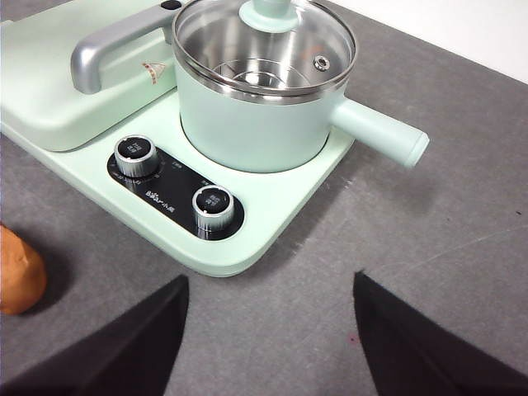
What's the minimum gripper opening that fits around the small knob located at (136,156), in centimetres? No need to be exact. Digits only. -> 3
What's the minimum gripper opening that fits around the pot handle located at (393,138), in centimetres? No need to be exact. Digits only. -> 3
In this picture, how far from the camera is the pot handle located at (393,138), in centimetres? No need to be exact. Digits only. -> 30
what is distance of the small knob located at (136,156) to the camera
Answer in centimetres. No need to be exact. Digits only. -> 31
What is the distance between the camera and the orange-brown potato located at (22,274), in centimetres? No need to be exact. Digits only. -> 28
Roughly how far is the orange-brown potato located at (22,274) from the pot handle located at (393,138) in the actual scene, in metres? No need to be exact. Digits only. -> 0.30
